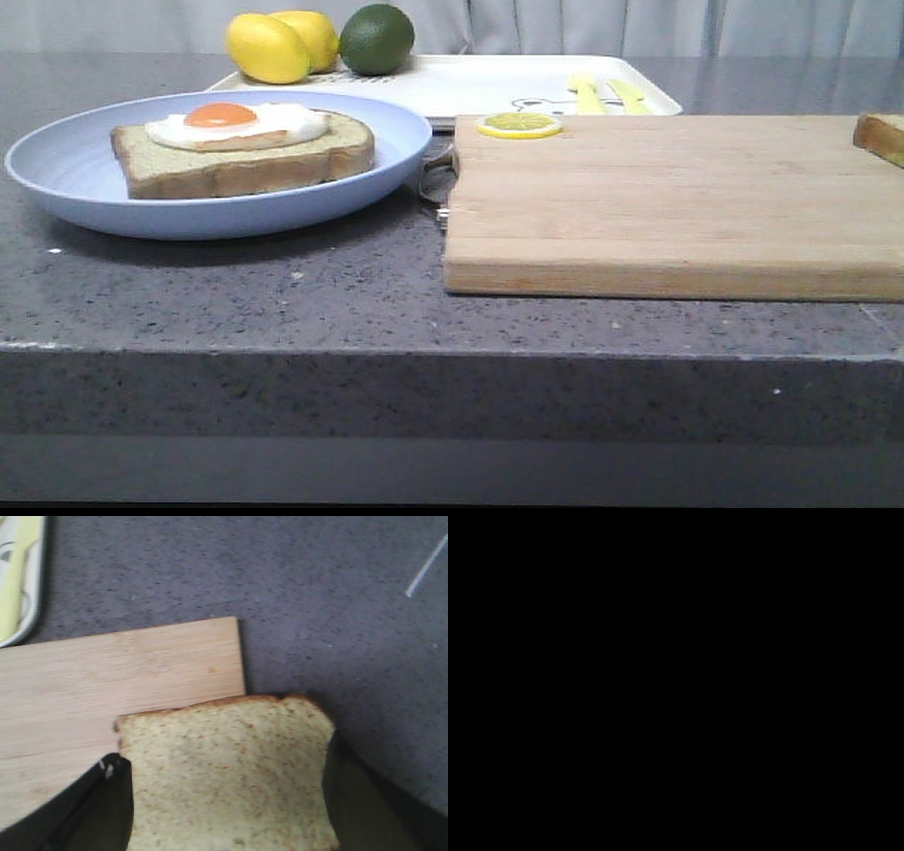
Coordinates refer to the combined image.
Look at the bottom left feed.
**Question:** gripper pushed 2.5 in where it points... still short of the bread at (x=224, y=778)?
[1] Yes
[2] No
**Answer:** [1] Yes

